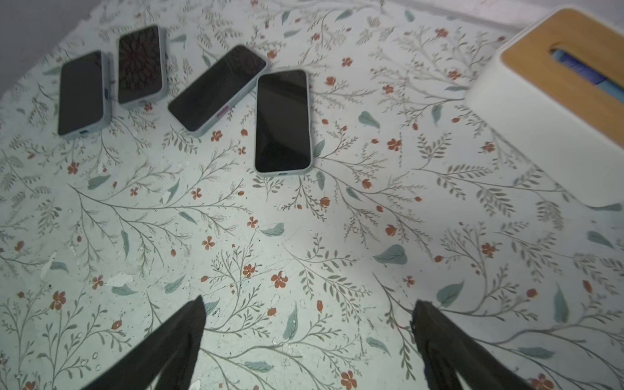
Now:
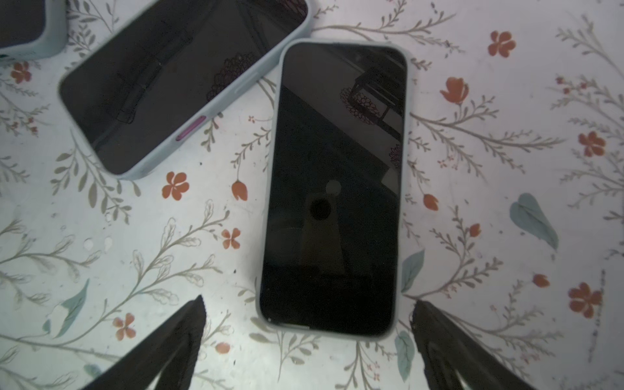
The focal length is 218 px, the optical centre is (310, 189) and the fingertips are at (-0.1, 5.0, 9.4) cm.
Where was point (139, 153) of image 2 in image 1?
[202, 122]
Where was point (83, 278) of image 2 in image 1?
[177, 178]
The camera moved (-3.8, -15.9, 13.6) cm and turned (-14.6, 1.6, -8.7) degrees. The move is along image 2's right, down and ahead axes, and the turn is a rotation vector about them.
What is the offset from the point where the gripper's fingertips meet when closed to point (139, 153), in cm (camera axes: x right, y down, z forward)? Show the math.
Same point in image 1: (202, 122)
Lens distortion: small, but non-square pixels can throw off triangulation
Estimated depth ~ 12.3 cm
Right of the camera = (x - centre x) * depth / focal length = (139 - 310) * 12.3 / 218 = -9.6 cm
Down from the camera = (y - centre y) * depth / focal length = (153 - 189) * 12.3 / 218 = -2.0 cm
From the fingertips = (right, down, depth) - fingertips = (-9.6, -2.0, 12.3) - (-0.1, 5.0, 9.4) = (-9.5, -7.0, 2.9) cm
Between the fingers? no
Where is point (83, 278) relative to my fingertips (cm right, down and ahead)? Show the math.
Same point in image 1: (177, 178)
Lens distortion: small
Corrected for the turn = (177, 178) rotated by (14.6, -1.6, 8.7) degrees = (168, 97)
Disparity in y = 97 - 278 = -181 px
Pixels from centre = 97 - 189 = -92 px
Depth = (focal length * move down - pixels from centre * move ahead) / disparity = (218 * (-15.9) - (-92) * 13.6) / (-181) = (-3466.2 - (-1251.2)) / (-181) = -2215 / (-181) = 12.2 cm
Right of the camera ~ -12.7 cm
Down from the camera ~ 4.7 cm
From the fingertips = (right, down, depth) - fingertips = (-12.7, 4.7, 12.2) - (-0.1, 5.0, 9.4) = (-12.6, -0.3, 2.8) cm
Between the fingers? no
